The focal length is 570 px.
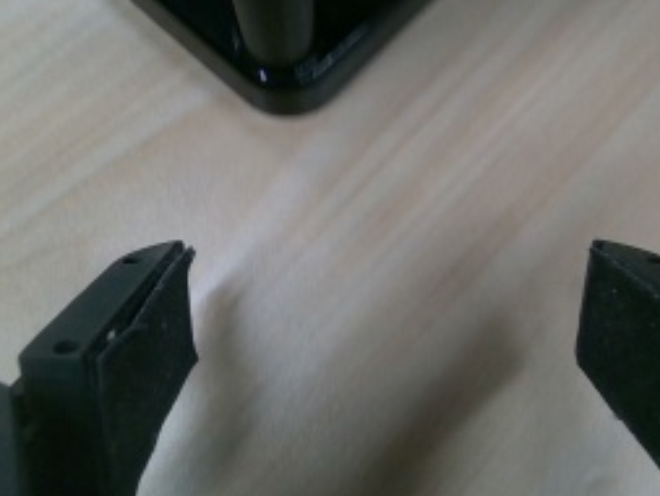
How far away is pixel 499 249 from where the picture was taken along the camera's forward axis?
0.401 feet

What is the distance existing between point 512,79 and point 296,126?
0.052 m

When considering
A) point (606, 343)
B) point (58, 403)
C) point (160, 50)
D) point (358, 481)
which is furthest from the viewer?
point (160, 50)

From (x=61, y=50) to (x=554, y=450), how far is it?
0.140 m

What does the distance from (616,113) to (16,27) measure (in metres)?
0.143

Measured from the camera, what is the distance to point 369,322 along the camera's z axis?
4.65 inches

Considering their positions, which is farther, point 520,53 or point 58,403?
point 520,53

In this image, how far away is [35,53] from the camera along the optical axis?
0.132 m

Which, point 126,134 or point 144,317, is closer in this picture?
point 144,317

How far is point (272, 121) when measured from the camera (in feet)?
0.421

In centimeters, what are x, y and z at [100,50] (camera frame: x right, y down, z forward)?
(-5.4, -4.6, 13.2)

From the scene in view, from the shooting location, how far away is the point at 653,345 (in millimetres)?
77

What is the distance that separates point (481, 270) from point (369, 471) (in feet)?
0.155

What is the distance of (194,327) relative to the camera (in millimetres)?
117

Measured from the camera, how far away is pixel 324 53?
0.119 metres

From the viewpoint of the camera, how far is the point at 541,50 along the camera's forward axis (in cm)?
13.4

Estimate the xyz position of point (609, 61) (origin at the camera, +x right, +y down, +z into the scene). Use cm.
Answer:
(6.7, -4.5, 13.4)

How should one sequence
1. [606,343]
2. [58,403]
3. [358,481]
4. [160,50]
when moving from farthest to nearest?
[160,50] > [358,481] > [606,343] > [58,403]

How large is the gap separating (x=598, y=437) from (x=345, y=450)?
2.00 inches

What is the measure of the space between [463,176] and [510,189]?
1.1 centimetres

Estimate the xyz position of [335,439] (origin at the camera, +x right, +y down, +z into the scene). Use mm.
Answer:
(1, 38, 113)

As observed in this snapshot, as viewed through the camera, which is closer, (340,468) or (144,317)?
(144,317)

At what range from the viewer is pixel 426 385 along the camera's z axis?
11.5 cm
